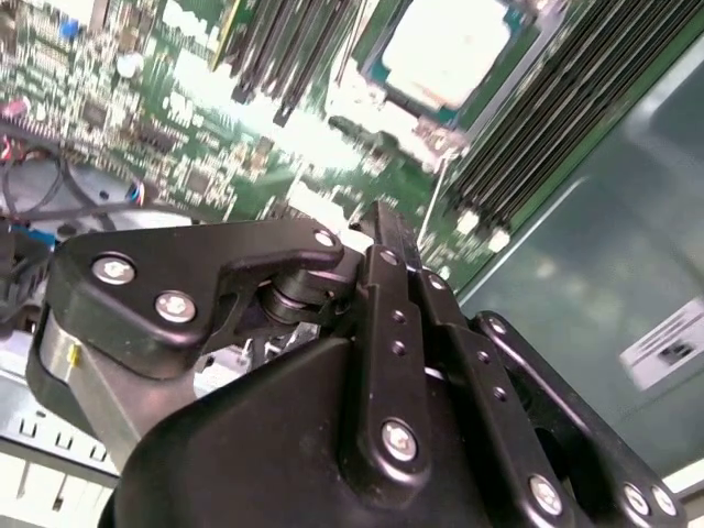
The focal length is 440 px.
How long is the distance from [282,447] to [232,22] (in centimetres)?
16.0

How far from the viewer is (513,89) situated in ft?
0.652

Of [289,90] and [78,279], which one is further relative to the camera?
[289,90]

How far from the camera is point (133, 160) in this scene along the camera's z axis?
23.0 centimetres

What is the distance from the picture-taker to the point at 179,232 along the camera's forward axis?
0.286 feet

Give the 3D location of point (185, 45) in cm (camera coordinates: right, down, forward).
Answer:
(-7.5, -9.9, 19.8)

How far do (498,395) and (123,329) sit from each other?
2.68 inches

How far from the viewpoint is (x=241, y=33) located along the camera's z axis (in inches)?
7.15

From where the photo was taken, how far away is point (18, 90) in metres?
0.213

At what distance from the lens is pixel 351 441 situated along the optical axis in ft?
0.204

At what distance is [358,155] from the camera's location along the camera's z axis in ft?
0.729

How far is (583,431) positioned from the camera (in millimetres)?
93

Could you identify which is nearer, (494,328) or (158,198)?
(494,328)

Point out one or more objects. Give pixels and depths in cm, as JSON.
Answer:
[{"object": "case wall", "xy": [594, 221], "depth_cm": 19.3}, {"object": "white label", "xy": [663, 348], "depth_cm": 13.7}]

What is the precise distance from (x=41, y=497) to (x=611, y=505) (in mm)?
561

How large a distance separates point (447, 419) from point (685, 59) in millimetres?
203

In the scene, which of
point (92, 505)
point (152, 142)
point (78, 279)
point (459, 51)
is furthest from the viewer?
point (92, 505)

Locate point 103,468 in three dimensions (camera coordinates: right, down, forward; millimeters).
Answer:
(-137, 115, 240)
